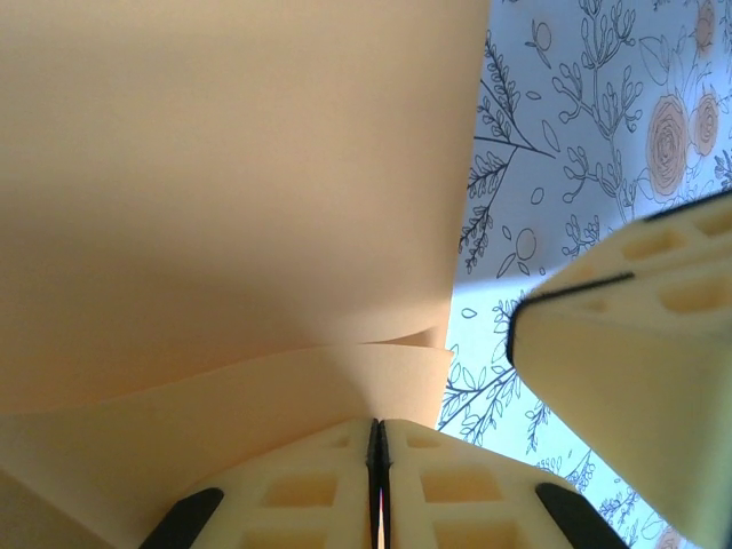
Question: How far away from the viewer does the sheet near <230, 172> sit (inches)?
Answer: 2.8 in

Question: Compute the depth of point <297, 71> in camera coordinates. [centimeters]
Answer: 7.6 cm

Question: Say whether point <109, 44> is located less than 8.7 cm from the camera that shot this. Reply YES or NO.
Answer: YES

